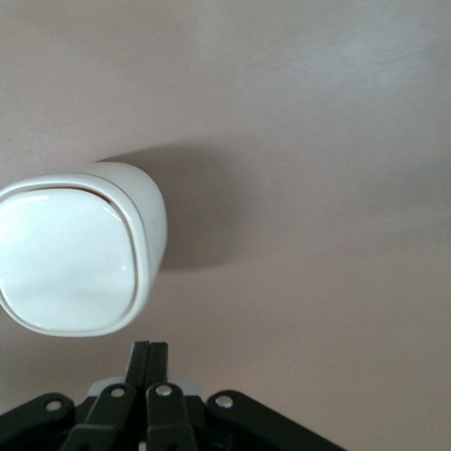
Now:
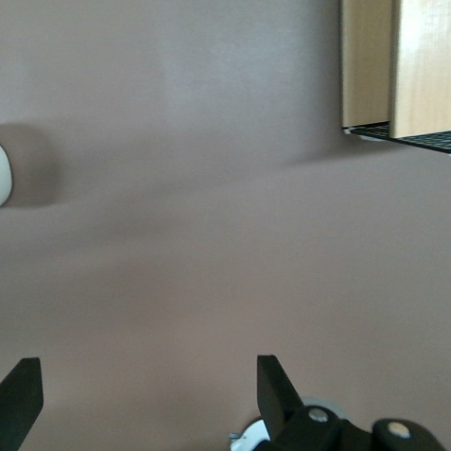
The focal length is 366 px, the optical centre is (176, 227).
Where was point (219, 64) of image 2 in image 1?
out of view
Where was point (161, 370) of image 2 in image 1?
out of view
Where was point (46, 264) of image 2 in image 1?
[207, 350]
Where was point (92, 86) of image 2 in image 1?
[304, 77]
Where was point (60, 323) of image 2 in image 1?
hidden
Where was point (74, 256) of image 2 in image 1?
[251, 340]
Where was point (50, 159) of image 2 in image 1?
[226, 196]
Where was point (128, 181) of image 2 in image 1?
[351, 224]
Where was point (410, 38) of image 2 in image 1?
out of view
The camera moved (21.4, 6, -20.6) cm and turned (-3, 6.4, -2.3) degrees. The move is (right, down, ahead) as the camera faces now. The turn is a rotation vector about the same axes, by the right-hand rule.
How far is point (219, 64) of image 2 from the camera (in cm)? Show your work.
Same point in image 1: out of view, so can't triangulate
Depth: about 52.8 cm
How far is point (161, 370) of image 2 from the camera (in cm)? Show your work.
Same point in image 1: out of view, so can't triangulate
Depth: about 71.2 cm
